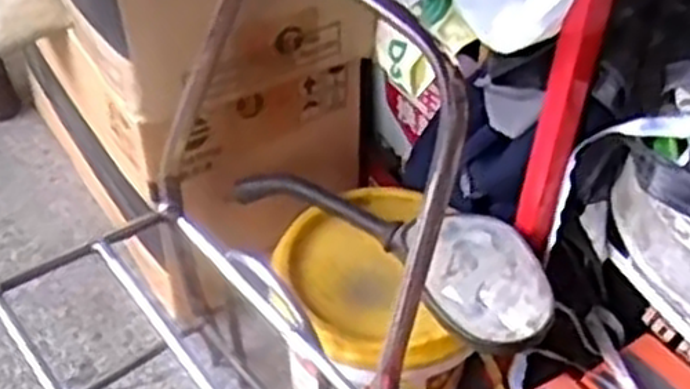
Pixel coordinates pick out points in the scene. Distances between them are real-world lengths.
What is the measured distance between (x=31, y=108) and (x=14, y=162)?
0.09m

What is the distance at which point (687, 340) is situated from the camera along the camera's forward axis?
706 mm

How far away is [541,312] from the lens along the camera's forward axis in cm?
67.5

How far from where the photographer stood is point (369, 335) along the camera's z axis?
69.9 cm

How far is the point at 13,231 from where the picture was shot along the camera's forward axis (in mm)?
993

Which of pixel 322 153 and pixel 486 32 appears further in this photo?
pixel 322 153

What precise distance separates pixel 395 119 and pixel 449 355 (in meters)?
0.28

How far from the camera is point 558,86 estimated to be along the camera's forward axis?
25.75 inches

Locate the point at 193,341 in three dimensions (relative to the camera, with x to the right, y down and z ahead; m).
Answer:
(-0.136, 0.132, 0.868)

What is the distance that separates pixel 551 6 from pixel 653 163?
118 mm

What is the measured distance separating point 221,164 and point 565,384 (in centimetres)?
33.2

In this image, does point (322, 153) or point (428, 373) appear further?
point (322, 153)

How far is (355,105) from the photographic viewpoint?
87.1cm

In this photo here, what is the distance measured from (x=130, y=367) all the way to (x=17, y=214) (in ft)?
0.80

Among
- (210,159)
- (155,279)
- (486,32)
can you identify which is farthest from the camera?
(155,279)

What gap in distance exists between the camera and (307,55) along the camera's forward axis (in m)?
0.77

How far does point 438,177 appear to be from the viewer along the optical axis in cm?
54.5

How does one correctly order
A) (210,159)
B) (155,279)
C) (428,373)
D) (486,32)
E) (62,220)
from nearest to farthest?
(486,32)
(428,373)
(210,159)
(155,279)
(62,220)

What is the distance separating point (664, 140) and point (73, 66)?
1.664 ft

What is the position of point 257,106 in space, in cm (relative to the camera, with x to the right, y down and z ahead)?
(-7.1, -7.1, 79.1)

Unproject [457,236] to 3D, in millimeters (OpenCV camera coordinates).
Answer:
(84, 32, 723)

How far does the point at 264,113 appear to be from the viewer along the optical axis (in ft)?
2.64

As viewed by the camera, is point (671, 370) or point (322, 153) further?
point (322, 153)
